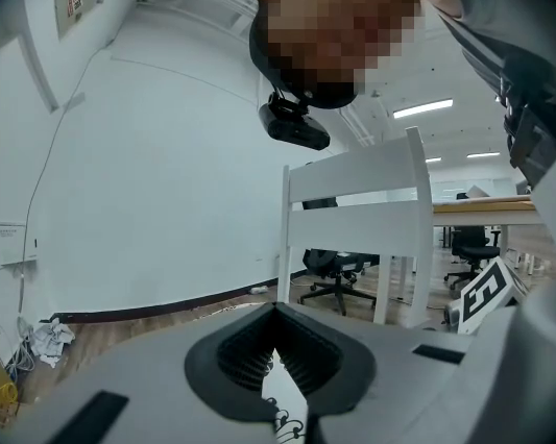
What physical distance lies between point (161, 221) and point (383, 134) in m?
5.533

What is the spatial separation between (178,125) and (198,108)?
0.260m

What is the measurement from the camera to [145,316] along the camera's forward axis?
77.9 cm

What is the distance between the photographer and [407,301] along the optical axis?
103.9 cm

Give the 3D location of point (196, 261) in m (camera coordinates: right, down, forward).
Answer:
(-0.623, 0.298, 1.099)

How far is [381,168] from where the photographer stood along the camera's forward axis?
0.889 feet

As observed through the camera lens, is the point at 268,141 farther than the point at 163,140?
Yes

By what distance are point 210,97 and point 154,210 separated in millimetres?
1127

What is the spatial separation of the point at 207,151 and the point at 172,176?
0.360 metres

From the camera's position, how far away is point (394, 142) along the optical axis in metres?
0.252

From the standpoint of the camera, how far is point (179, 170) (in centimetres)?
102.9

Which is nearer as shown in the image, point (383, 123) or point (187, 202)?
point (187, 202)

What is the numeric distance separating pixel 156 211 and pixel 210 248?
0.489m

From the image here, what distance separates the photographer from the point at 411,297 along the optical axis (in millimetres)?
1100

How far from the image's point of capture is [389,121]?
257.9 centimetres

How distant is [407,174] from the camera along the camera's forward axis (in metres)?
0.236

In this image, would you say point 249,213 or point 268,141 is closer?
point 249,213

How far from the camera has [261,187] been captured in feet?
5.111

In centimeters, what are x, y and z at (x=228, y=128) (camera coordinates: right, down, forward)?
(-44.7, -87.4, 131.4)

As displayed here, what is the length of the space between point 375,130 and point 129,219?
5.371 m

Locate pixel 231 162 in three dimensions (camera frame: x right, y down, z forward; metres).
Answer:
(-0.415, -0.541, 1.332)

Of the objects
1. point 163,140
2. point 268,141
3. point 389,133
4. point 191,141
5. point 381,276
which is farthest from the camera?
point 389,133

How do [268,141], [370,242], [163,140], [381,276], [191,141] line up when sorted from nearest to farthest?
1. [370,242]
2. [381,276]
3. [163,140]
4. [191,141]
5. [268,141]
